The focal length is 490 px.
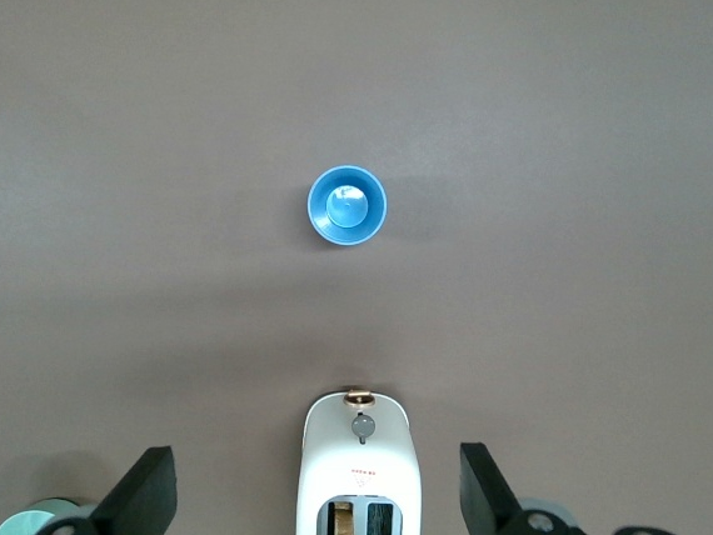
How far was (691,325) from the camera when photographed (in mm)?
638

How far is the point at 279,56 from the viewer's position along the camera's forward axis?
591mm

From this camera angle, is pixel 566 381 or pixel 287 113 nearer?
pixel 287 113

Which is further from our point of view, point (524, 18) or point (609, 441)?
point (609, 441)

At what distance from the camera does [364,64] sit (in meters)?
0.593

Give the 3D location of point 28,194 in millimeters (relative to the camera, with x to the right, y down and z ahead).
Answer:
(-420, -94, 609)

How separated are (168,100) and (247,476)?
0.508 metres

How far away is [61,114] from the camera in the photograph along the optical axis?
597mm

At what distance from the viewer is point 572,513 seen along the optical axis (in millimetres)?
672

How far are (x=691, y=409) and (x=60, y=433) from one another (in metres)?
0.863

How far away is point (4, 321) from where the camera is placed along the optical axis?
0.630 m

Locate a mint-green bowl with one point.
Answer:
[21, 530]

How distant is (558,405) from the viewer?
0.651m

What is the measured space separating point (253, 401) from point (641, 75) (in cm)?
64.3

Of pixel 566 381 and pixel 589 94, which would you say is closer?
pixel 589 94

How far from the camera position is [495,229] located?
620mm

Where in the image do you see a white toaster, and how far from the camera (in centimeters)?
(359,476), 49.0 centimeters

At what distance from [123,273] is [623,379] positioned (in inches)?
26.69

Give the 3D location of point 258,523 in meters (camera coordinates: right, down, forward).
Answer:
(-0.139, 0.362, 0.671)
